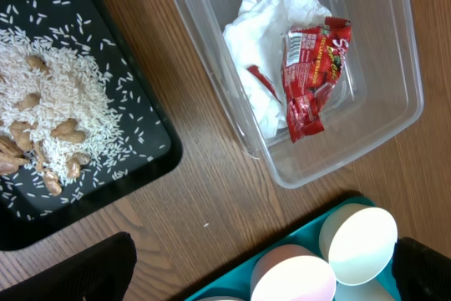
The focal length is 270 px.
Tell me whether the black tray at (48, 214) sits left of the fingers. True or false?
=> true
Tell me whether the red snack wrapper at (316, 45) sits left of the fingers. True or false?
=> false
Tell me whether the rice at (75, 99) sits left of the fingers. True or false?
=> true
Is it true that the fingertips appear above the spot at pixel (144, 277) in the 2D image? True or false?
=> true
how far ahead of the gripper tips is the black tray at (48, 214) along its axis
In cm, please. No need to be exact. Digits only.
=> 15
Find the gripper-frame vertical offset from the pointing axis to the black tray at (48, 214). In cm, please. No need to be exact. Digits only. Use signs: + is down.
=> 11
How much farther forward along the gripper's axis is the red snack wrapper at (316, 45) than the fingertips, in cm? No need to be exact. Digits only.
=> 22
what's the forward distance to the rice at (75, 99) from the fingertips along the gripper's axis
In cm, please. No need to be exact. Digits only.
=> 18
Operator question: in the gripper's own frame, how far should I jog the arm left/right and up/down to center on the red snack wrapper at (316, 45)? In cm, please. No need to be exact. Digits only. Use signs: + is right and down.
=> [5, -5]
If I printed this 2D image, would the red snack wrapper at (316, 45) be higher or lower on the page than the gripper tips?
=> higher
